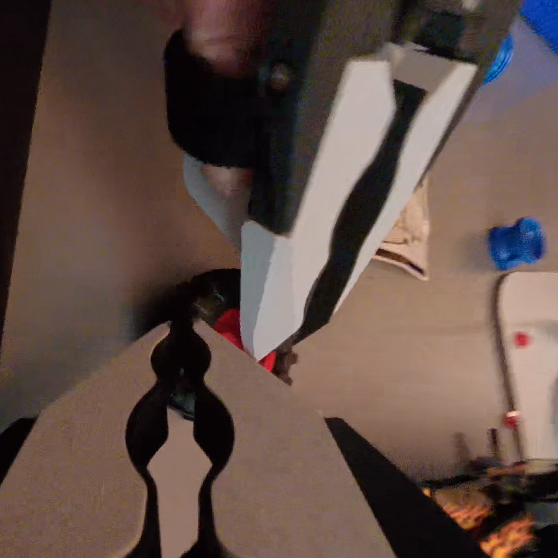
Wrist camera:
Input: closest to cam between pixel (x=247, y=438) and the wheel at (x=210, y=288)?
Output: Pretty sure it's pixel (x=247, y=438).
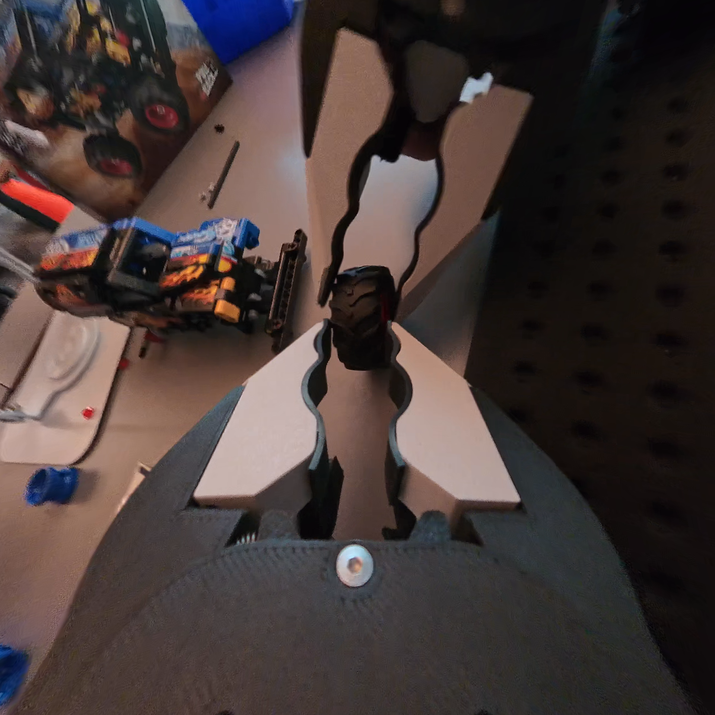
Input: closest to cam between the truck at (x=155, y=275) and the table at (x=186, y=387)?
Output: Pretty sure it's the truck.
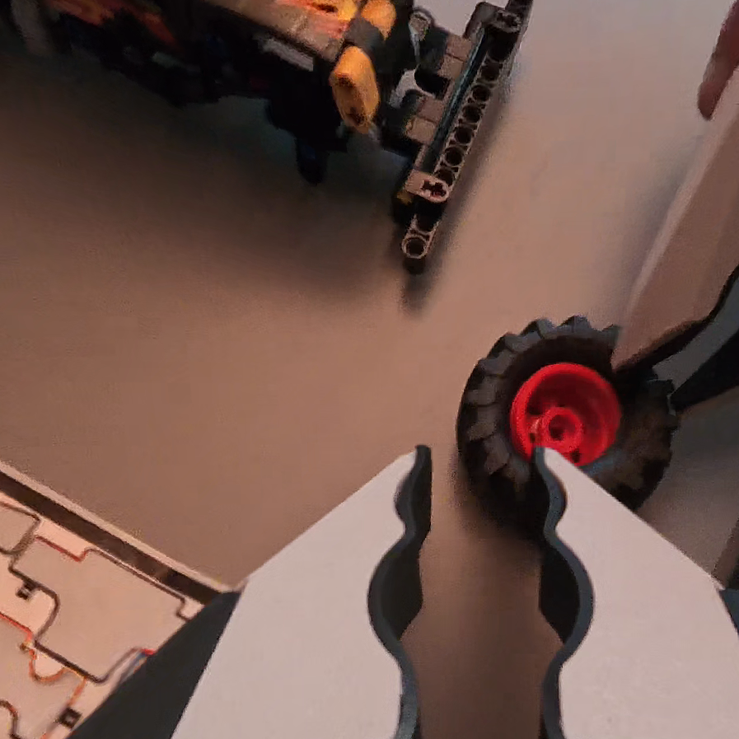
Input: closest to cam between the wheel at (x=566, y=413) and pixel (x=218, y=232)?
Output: Pretty sure it's the wheel at (x=566, y=413).
